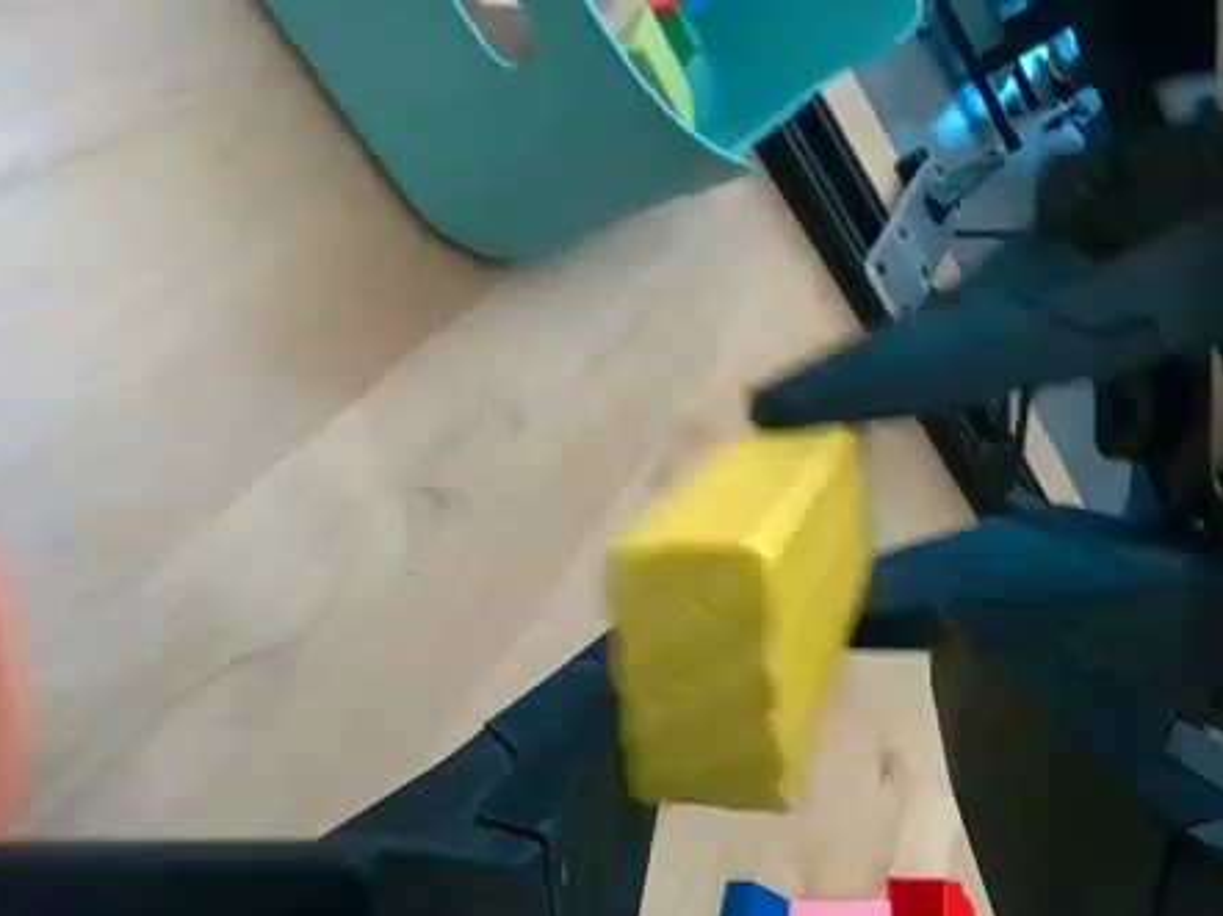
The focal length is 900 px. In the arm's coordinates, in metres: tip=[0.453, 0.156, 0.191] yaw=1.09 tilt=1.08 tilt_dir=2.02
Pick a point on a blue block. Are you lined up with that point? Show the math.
Blue block: at (753, 914)
Where the gripper would land if lowered straight down: (182, 795)
Offset right in the picture ~ 0.210 m
Offset up in the picture ~ -0.027 m
Picture right, in the arm's axes = (cos(yaw), sin(yaw)) = (cos(1.09), sin(1.09)) = (0.462, 0.887)
Picture up, in the arm's axes = (-sin(yaw), cos(yaw)) = (-0.887, 0.462)
Move = offset right * picture right + offset up * picture up = 0.210 * (0.462, 0.887) + (-0.027) * (-0.887, 0.462) = (0.121, 0.174) m
New position = tip + move = (0.453, 0.156) + (0.121, 0.174) = (0.574, 0.330) m
Length of the move = sqrt(0.121**2 + 0.174**2) = 0.212 m
Lined up (within 0.02 m)? 0.212 >= 0.02, so no
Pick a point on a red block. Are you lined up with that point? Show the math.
Red block: at (931, 903)
Where the gripper would land if lowered straight down: (182, 795)
Offset right in the picture ~ 0.322 m
Offset up in the picture ~ -0.022 m
Picture right, in the arm's axes = (cos(yaw), sin(yaw)) = (cos(1.09), sin(1.09)) = (0.462, 0.887)
Picture up, in the arm's axes = (-sin(yaw), cos(yaw)) = (-0.887, 0.462)
Move = offset right * picture right + offset up * picture up = 0.322 * (0.462, 0.887) + (-0.022) * (-0.887, 0.462) = (0.168, 0.275) m
New position = tip + move = (0.453, 0.156) + (0.168, 0.275) = (0.621, 0.431) m
Length of the move = sqrt(0.168**2 + 0.275**2) = 0.322 m
Lined up (within 0.02 m)? 0.322 >= 0.02, so no
